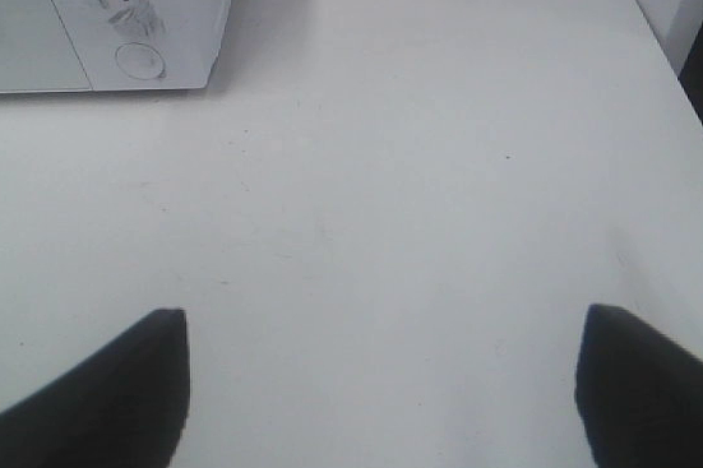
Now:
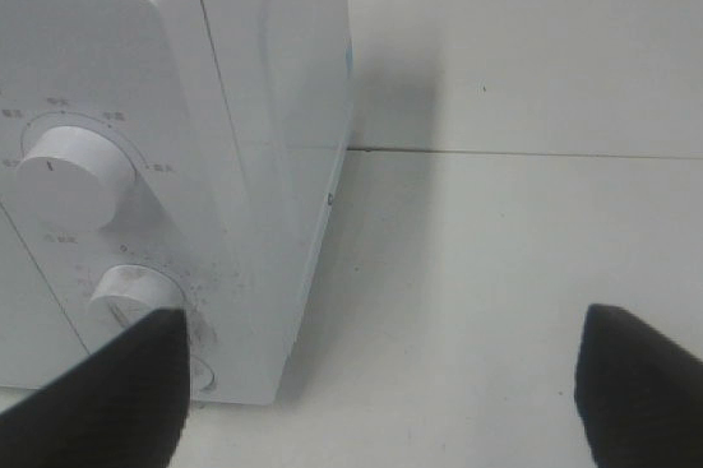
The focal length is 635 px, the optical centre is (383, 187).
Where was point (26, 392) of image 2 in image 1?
[26, 102]
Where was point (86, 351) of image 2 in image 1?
[73, 49]
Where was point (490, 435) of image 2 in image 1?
[350, 100]
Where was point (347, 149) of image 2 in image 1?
out of view
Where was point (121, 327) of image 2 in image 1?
[102, 11]
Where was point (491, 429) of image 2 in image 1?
[351, 97]
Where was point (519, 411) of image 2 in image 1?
[369, 88]
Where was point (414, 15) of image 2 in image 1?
out of view
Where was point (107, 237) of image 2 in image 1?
out of view
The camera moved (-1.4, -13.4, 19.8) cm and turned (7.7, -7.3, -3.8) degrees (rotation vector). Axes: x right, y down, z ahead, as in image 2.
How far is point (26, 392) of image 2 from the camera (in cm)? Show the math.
In image 1: (26, 102)
Lens distortion: small
With the camera's turn undone = (26, 102) rotated by (-7.7, 7.3, 3.8) degrees = (132, 171)
Parallax in y = 171 - 392 = -221 px
Pixels from centre = 171 - 187 = -16 px
Depth = (focal length * move down - pixels from centre * move ahead) / parallax = (635 * (-13.4) - (-16) * 19.8) / (-221) = (-8509 - (-316.8)) / (-221) = -8192.2 / (-221) = 37.1 cm
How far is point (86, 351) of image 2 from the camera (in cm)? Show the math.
In image 1: (73, 49)
Lens distortion: small
With the camera's turn undone = (73, 49) rotated by (-7.7, 7.3, 3.8) degrees = (179, 125)
Parallax in y = 125 - 351 = -226 px
Pixels from centre = 125 - 187 = -62 px
Depth = (focal length * move down - pixels from centre * move ahead) / parallax = (635 * (-13.4) - (-62) * 19.8) / (-226) = (-8509 - (-1227.6)) / (-226) = -7281.4 / (-226) = 32.2 cm
